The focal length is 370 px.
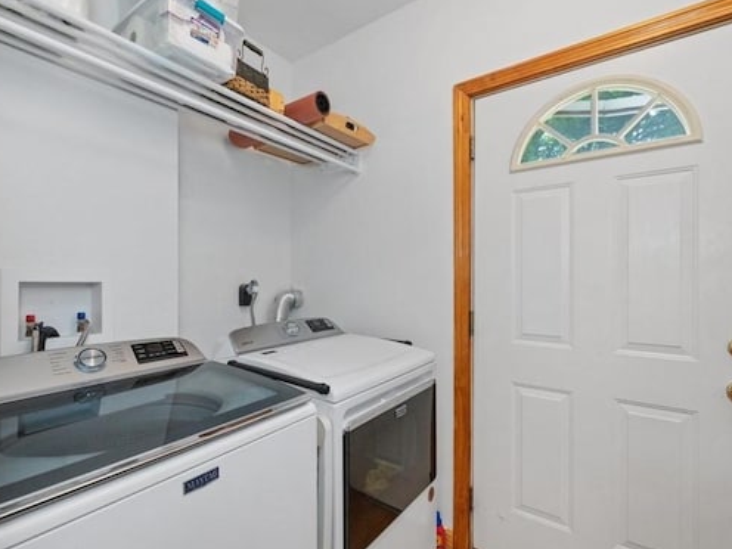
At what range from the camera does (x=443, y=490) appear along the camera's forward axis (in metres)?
1.81

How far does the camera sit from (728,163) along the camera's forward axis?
128cm

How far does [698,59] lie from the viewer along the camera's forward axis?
1.33 m

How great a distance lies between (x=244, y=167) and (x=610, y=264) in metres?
1.85

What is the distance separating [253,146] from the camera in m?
2.00

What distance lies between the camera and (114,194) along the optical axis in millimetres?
1383

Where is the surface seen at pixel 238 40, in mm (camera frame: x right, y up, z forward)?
(-479, 873, 1372)

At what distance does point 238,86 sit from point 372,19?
1.02m

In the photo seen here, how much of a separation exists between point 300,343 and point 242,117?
1.03 meters

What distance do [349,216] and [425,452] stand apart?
130cm

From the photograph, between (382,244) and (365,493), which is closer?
(365,493)

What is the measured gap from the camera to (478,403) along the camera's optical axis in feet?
5.77

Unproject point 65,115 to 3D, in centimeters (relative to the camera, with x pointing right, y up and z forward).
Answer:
(-104, 55, 126)

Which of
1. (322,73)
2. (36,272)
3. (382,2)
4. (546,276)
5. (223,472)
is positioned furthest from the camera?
(322,73)

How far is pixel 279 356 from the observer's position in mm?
1484

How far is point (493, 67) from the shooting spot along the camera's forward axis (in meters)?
1.71

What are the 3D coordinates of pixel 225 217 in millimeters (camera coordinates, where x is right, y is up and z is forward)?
(-771, 309, 1996)

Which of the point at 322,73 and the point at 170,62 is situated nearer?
the point at 170,62

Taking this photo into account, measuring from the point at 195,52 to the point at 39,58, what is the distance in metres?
0.51

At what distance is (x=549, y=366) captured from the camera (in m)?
1.59

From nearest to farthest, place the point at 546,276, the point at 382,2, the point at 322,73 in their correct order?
1. the point at 546,276
2. the point at 382,2
3. the point at 322,73

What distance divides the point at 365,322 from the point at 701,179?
153cm
